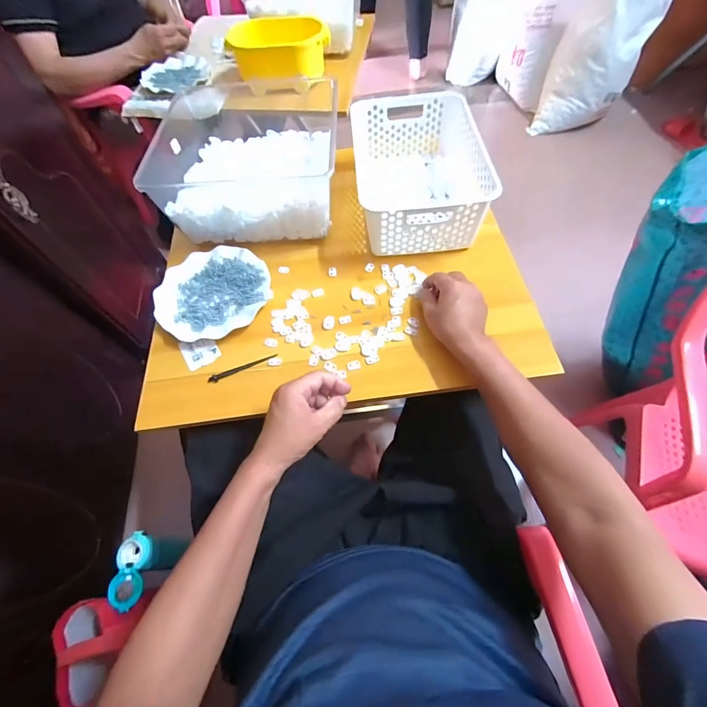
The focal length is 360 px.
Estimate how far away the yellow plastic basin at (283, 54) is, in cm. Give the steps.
Endpoints: (224, 44), (330, 44)
Actual size: about 26.4 cm
Size in the image = 330 - 224 = 106 px
Depth = focal length * actual size / size in the image = 360 * 26.4 / 106 = 89.7 cm
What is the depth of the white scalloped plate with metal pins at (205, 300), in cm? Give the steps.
Endpoints: (153, 294), (271, 294)
Actual size: about 19.5 cm
Size in the image = 271 - 153 = 118 px
Depth = focal length * actual size / size in the image = 360 * 19.5 / 118 = 59.5 cm
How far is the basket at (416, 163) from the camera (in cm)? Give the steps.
Endpoints: (426, 93), (426, 253)
Actual size: about 28.6 cm
Size in the image = 253 - 93 = 160 px
Depth = focal length * actual size / size in the image = 360 * 28.6 / 160 = 64.3 cm
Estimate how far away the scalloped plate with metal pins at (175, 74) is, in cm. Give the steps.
Endpoints: (142, 87), (208, 63)
Actual size: about 19.2 cm
Size in the image = sqrt((208 - 142)^2 + (87 - 63)^2) = 70 px
Depth = focal length * actual size / size in the image = 360 * 19.2 / 70 = 98.7 cm
